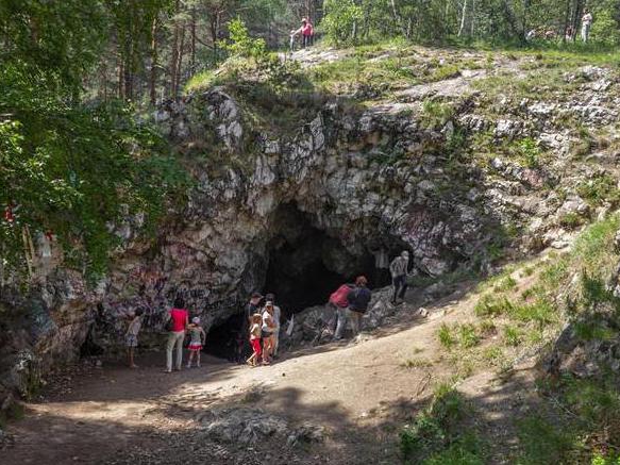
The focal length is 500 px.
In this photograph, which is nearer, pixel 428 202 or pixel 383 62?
pixel 428 202

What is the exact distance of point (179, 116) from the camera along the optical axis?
14.9 m

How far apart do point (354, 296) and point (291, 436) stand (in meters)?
5.17

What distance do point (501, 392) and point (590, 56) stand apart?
1625 cm

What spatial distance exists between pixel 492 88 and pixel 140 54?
42.2 feet

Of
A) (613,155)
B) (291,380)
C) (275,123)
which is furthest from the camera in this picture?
(275,123)

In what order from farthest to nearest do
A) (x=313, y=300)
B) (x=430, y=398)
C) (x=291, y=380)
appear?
(x=313, y=300) > (x=291, y=380) > (x=430, y=398)

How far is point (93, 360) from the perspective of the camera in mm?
11980

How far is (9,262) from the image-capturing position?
17.8ft

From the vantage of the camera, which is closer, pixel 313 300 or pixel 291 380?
pixel 291 380

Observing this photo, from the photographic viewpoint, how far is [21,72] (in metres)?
5.62

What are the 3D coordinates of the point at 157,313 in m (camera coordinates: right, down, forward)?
(-4.19, 2.22, 13.76)

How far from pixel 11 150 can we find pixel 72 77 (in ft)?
6.37

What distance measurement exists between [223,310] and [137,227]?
4.53 m

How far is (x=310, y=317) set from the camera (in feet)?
51.5

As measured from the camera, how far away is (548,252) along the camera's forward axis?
11.9 m

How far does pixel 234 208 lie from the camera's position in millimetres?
14977

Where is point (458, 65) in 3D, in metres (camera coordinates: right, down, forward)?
(5.55, -6.23, 18.93)

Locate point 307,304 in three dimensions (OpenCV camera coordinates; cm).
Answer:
(-9, 280, 1947)

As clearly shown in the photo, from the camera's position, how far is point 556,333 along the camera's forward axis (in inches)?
309

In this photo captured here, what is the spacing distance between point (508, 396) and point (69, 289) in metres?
9.16

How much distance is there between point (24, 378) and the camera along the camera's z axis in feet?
27.7

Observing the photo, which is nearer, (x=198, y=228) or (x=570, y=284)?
(x=570, y=284)
